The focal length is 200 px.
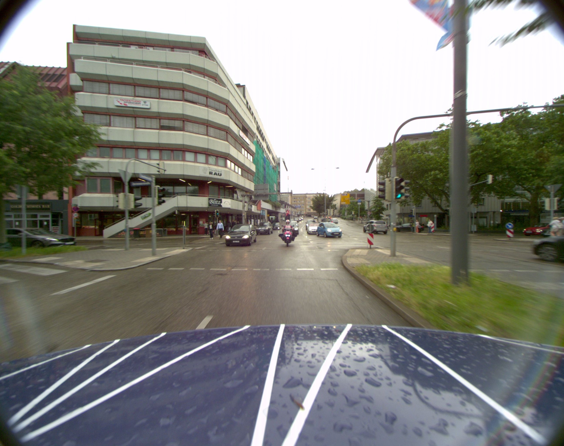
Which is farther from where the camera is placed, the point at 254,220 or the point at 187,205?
the point at 254,220

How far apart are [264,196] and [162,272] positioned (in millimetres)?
21909

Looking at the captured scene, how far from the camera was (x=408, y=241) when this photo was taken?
50.6 feet

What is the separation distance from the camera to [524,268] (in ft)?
21.7

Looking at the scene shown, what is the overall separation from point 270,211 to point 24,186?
5648cm

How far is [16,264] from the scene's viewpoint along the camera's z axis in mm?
8038

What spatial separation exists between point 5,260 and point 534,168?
4058 centimetres

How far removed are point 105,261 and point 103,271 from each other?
2304mm

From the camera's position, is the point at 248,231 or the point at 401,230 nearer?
the point at 248,231

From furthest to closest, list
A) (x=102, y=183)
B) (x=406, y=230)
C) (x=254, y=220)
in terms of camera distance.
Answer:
(x=254, y=220), (x=406, y=230), (x=102, y=183)

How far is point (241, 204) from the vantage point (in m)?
29.1

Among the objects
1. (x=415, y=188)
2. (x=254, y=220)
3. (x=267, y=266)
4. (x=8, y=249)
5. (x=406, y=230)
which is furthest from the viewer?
(x=254, y=220)

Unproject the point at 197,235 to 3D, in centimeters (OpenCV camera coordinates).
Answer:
(-1075, 128, 2484)

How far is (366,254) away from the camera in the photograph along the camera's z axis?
370 inches

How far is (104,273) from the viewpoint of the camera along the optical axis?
21.4 feet

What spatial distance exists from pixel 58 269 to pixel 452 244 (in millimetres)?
12051

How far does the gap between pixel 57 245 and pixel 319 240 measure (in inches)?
697

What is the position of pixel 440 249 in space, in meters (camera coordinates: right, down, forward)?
(8.89, 1.33, 11.18)

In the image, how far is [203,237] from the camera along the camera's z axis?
74.7 feet

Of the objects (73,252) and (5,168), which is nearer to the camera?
(5,168)

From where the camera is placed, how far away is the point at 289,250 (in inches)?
445

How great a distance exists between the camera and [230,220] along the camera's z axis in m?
31.7

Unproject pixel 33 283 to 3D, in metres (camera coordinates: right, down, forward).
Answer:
(-7.08, 1.66, 5.62)
